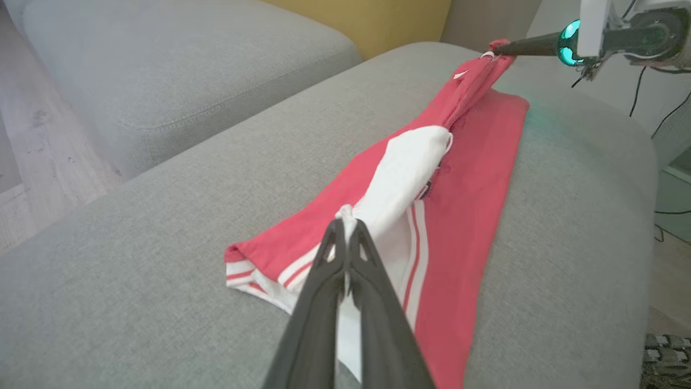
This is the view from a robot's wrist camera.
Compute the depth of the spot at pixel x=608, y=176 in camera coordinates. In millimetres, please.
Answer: About 317 mm.
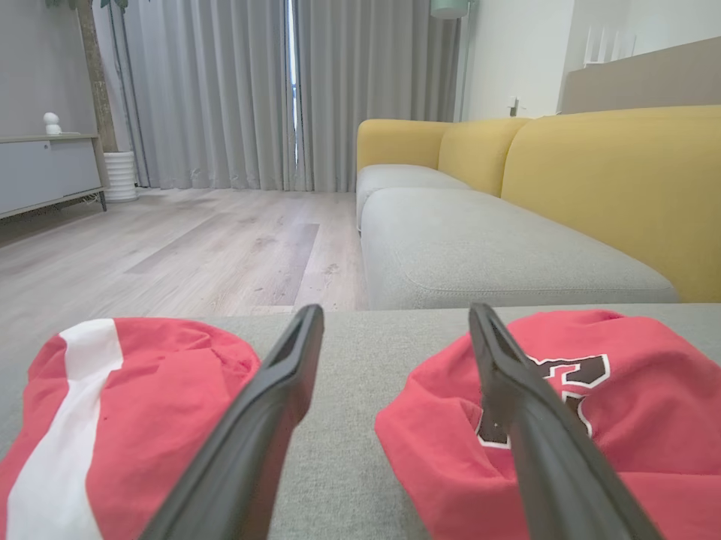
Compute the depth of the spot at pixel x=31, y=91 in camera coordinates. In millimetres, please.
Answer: About 2366 mm.
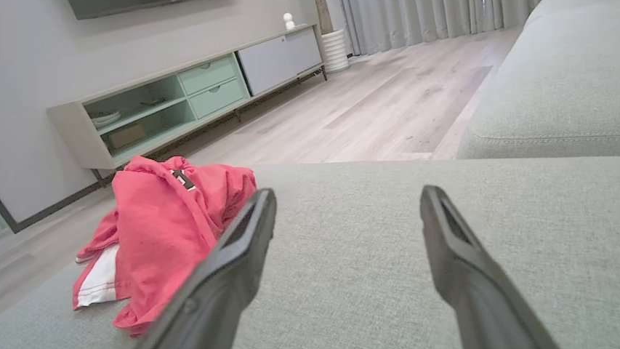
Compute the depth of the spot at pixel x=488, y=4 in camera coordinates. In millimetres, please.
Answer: About 3056 mm.
